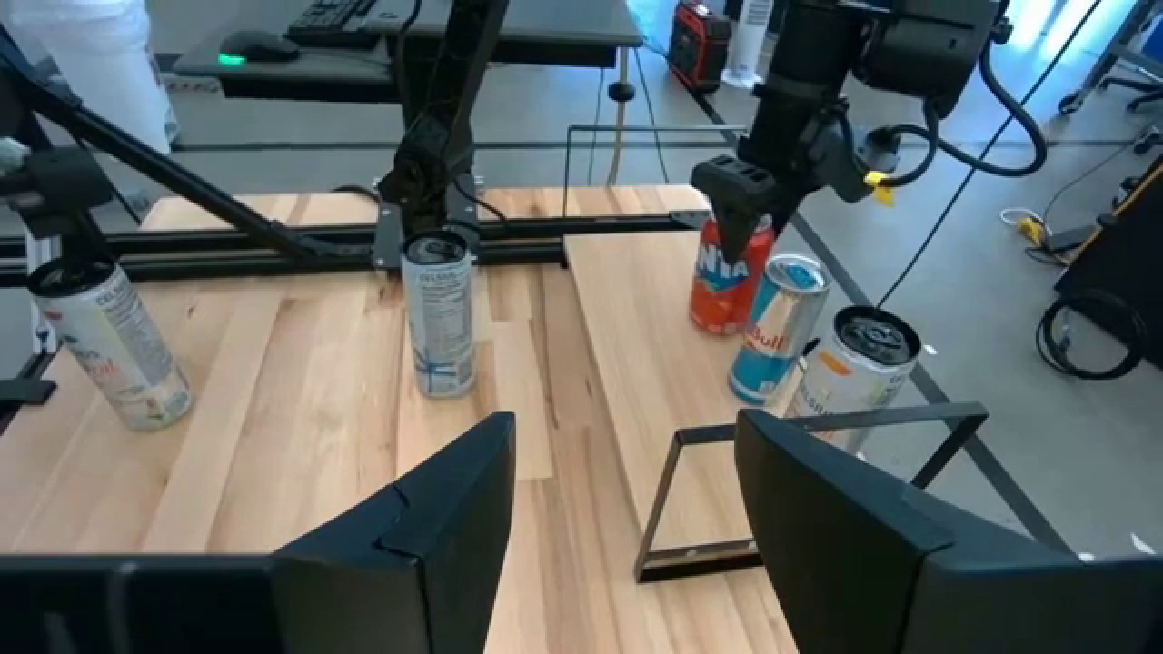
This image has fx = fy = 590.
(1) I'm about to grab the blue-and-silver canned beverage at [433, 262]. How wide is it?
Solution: 0.05 m
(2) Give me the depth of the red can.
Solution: 0.55 m, roughly.
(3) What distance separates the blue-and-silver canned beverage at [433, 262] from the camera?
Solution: The depth is 0.47 m.
